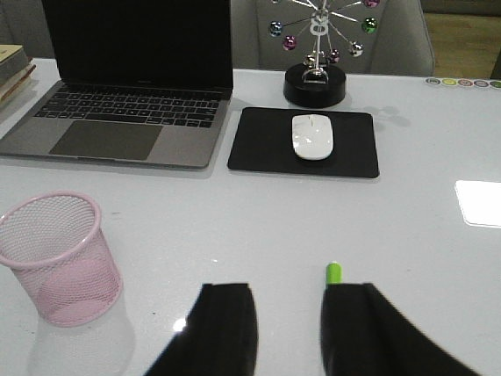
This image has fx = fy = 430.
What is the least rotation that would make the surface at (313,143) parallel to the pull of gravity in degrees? about 79°
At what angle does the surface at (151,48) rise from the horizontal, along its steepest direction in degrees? about 82°
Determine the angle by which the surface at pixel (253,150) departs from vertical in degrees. about 90°
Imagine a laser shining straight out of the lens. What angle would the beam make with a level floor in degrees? about 42°
